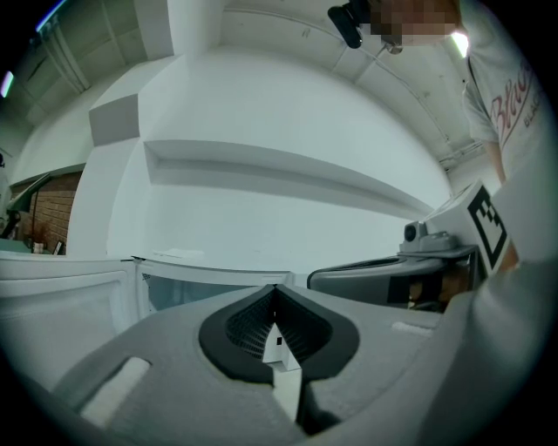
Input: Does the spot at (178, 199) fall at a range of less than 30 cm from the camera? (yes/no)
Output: No
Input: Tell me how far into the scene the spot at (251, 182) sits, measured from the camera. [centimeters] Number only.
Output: 66.4
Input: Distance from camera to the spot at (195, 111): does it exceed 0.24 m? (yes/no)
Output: Yes
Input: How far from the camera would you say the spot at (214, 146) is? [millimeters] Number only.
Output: 523
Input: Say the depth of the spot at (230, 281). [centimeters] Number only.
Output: 24.2
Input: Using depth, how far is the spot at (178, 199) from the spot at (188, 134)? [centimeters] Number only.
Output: 31.4
